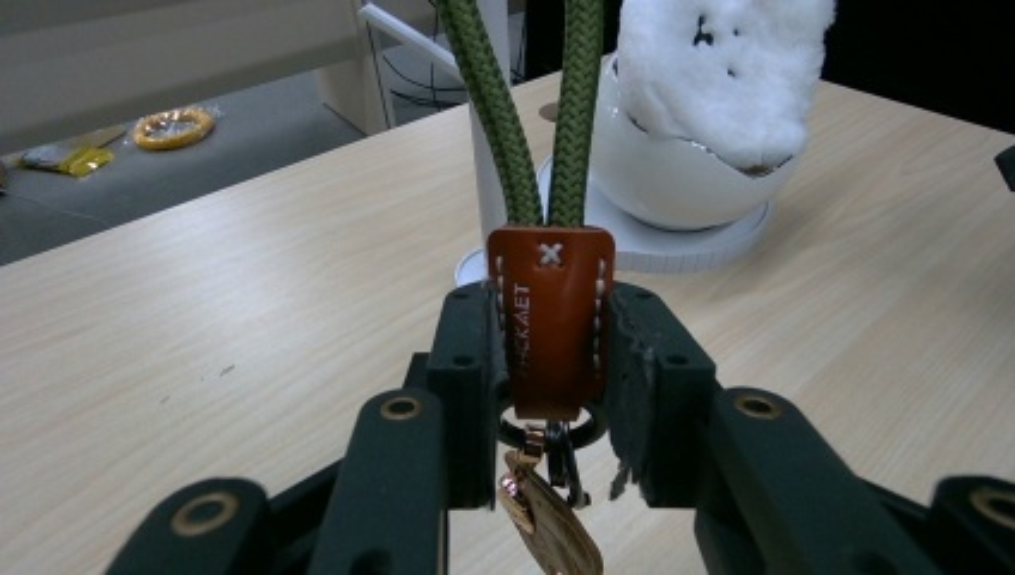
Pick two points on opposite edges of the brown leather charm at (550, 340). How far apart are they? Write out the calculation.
True size: about 3.7 cm
Endpoints: (550, 228), (550, 418)
Size in the image = 418 - 228 = 190 px
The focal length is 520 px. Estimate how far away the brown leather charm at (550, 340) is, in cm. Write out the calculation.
Depth = focal length * true size / size in the image = 520 * 3.7 / 190 = 10.1 cm
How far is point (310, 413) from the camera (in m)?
0.264
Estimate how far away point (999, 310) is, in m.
0.300
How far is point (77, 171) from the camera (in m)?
1.747
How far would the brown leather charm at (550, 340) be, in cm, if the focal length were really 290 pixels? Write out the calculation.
Depth = focal length * true size / size in the image = 290 * 3.7 / 190 = 5.6 cm
